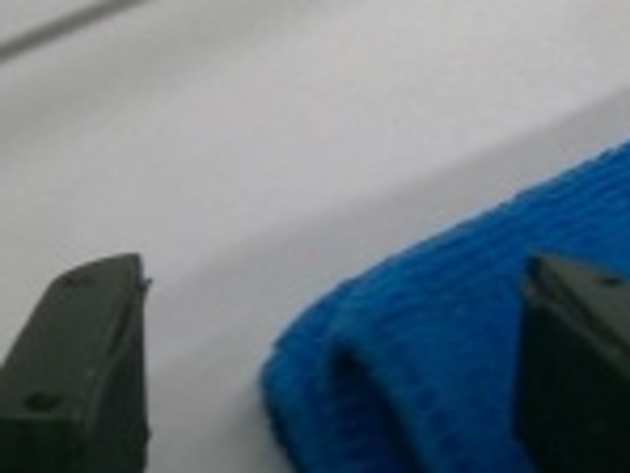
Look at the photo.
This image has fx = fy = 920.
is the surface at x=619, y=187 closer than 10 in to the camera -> Yes.
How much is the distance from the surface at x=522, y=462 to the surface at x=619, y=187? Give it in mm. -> 46 mm.
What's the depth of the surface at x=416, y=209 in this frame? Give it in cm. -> 15.0 cm.
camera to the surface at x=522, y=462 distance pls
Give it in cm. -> 10.4 cm.
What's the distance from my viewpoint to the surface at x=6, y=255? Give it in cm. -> 13.2 cm.
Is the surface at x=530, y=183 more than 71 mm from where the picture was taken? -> Yes.
